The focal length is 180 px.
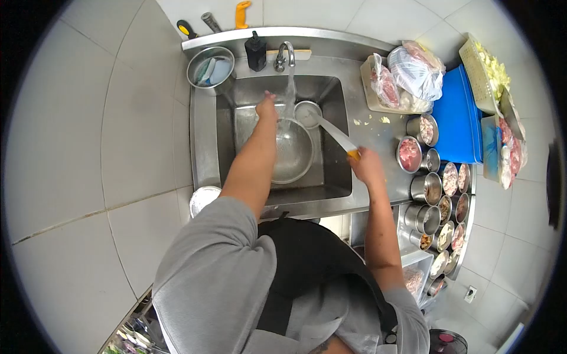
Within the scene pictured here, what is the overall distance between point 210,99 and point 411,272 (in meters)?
1.172

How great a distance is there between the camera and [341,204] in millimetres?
694

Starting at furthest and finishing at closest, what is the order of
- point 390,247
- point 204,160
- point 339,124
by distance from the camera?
point 339,124 → point 204,160 → point 390,247

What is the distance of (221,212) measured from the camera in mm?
255

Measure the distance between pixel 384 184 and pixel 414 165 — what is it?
0.438 meters

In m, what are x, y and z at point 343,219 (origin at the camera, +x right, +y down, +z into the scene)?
(0.542, 0.319, 1.566)

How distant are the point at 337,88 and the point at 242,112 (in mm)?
528

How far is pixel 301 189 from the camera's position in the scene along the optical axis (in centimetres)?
100.8

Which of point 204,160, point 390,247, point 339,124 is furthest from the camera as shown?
point 339,124

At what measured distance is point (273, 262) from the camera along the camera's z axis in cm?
22.1

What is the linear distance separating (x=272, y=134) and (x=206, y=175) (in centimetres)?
30.3

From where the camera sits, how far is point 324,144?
3.337ft

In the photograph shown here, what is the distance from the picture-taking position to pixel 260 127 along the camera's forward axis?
502 millimetres

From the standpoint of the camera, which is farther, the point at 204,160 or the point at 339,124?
the point at 339,124

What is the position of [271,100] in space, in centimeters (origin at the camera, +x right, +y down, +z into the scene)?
(-4.6, -29.8, 60.0)

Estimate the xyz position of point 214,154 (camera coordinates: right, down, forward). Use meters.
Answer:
(-0.251, -0.108, 0.624)

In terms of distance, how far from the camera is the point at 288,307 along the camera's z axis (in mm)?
170

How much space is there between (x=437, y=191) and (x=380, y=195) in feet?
2.045

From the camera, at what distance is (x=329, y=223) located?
1.521 m

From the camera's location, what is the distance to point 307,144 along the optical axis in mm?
880

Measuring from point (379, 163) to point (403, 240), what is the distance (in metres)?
0.543

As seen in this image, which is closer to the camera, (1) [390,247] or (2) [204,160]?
(1) [390,247]
